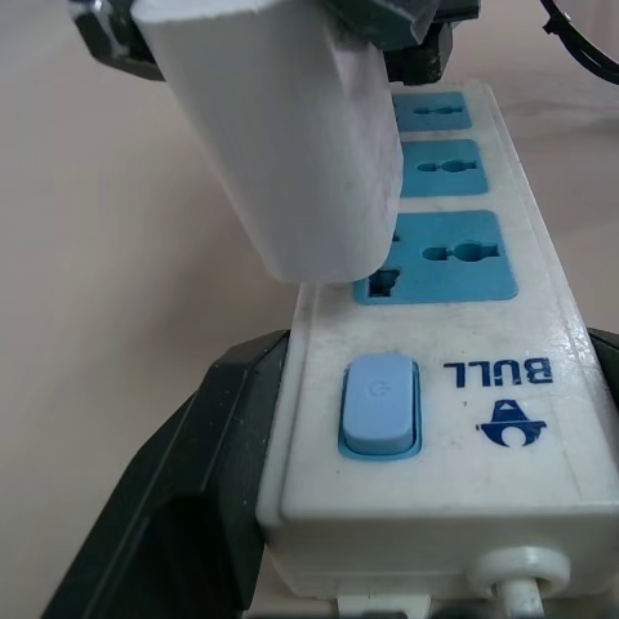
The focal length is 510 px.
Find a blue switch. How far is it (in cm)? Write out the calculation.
Location: (381, 408)
Edges: (341, 405), (418, 405)
Apparent size = 418 − 341 = 77 px
Actual size ≈ 1.2 cm
Distance = focal length × actual size ÷ apparent size = 510 × 1.2 ÷ 77 = 7.9 cm
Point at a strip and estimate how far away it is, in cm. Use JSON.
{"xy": [488, 427], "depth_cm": 8.0}
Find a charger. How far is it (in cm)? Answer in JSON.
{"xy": [281, 142], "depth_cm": 7.0}
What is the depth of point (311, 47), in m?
0.063
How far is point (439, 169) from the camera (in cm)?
14.6
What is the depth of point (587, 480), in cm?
7.2
